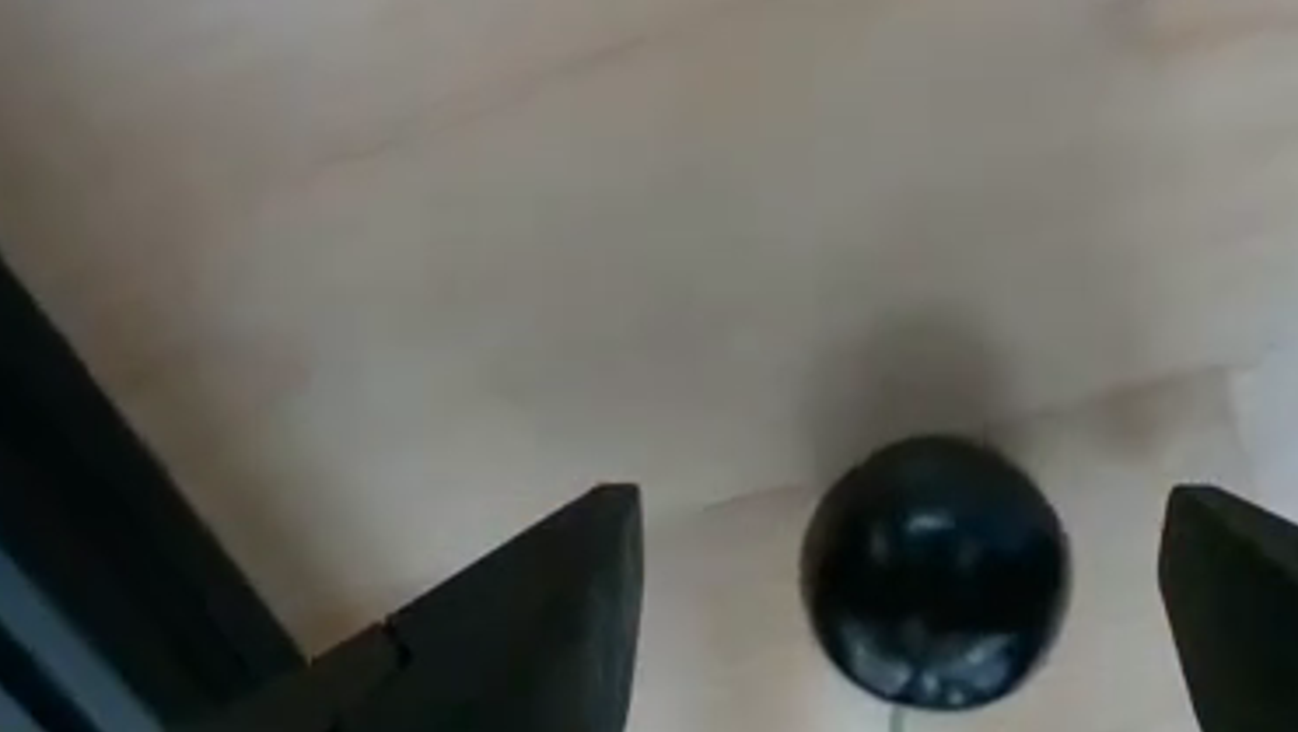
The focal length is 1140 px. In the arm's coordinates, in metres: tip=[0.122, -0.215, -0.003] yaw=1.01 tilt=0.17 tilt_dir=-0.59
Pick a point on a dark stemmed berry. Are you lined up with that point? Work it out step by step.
Dark stemmed berry: at (935, 576)
Spot straight below the gripper: (874, 528)
Gap right in the image ≈ 0.007 m
Gap up in the image ≈ -0.003 m
Image right, in the arm's axes = (cos(yaw), sin(yaw)) = (cos(1.01), sin(1.01)) = (0.532, 0.847)
Image up, in the arm's axes = (-sin(yaw), cos(yaw)) = (-0.847, 0.532)
Move = gap right · image right + gap up · image up = 0.007 · (0.532, 0.847) + (-0.003) · (-0.847, 0.532) = (0.006, 0.004) m
New position = tip + move = (0.122, -0.215) + (0.006, 0.004) = (0.128, -0.211) m
Distance to move = √(0.006² + 0.004²) = 0.007 m
Lined up (within 0.02 m)? 0.007 < 0.02, so yes
